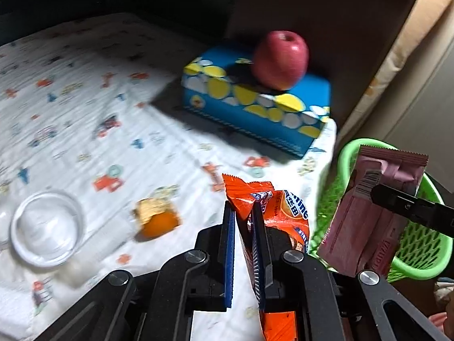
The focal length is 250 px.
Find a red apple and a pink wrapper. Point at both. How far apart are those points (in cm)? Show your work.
Red apple: at (280, 60), depth ≈ 31.2 cm
Pink wrapper: at (360, 223), depth ≈ 20.4 cm
Difference across the image ≈ 19.4 cm
Depth difference = 31.2 - 20.4 = 10.8 cm
Straight-line distance = √(difference across the image² + depth difference²) = √(19.4² + 10.8²) = 22.2 cm
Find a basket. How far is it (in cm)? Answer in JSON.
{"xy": [416, 252], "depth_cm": 34.5}
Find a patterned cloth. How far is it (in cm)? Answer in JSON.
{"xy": [79, 99], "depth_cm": 35.7}
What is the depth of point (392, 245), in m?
0.17
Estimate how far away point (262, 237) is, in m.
0.09
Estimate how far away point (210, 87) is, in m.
0.35
